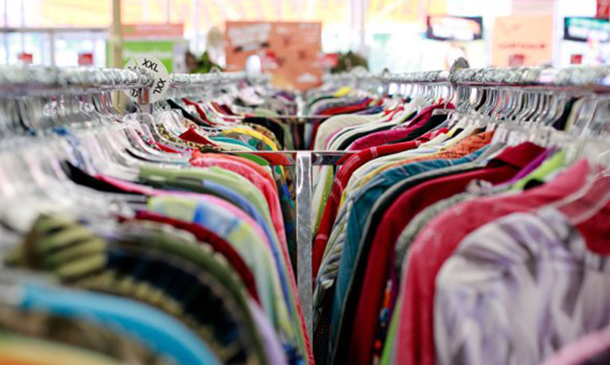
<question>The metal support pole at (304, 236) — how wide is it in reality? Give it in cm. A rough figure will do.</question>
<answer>Around 3 centimeters, I'd say.</answer>
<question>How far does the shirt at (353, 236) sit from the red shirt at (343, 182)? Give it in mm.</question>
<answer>My estimate is 331 millimeters.</answer>
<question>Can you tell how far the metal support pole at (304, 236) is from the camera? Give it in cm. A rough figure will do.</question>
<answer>It's 239 centimeters away.</answer>
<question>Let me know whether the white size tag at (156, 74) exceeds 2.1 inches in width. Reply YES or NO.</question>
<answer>YES</answer>
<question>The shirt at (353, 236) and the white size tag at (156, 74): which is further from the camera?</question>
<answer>It would be the white size tag.</answer>
